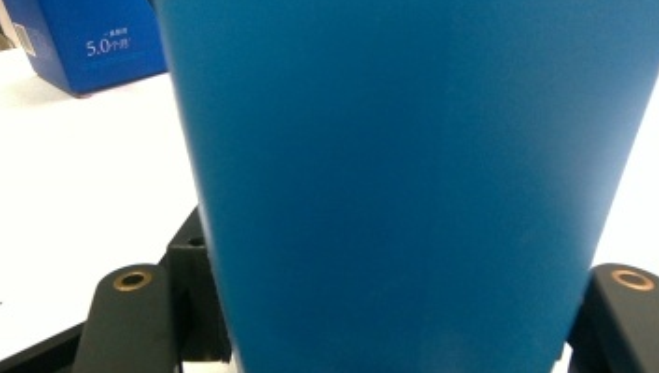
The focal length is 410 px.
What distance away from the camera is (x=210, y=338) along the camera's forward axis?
0.081 meters

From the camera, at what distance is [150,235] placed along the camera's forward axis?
0.165 m

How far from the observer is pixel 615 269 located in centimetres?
7.3

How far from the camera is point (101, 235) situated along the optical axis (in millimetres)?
165

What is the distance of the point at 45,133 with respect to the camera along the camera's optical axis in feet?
0.832

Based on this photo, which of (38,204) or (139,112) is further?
(139,112)

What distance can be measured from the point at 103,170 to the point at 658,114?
32.2cm

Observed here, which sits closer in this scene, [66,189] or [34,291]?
[34,291]

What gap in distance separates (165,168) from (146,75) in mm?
168

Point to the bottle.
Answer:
(411,165)

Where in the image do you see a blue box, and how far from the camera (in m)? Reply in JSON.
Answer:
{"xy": [84, 25], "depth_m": 0.288}

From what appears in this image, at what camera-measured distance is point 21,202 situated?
0.188 metres

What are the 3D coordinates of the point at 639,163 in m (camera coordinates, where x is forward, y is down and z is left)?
(0.201, -0.012, -0.152)

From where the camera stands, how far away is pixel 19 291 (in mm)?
141

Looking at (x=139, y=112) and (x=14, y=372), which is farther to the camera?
(x=139, y=112)

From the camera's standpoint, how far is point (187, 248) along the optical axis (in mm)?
78

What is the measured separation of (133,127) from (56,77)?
117mm

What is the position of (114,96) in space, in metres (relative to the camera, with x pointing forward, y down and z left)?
(0.310, -0.070, 0.167)

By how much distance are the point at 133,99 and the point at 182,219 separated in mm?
171
